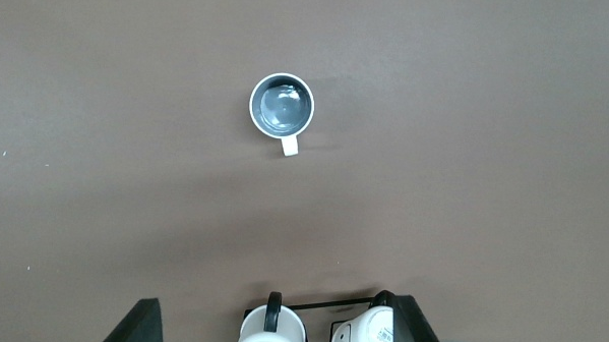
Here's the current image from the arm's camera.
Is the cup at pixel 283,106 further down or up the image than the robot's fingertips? Up.
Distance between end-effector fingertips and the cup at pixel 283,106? 16.7 in.
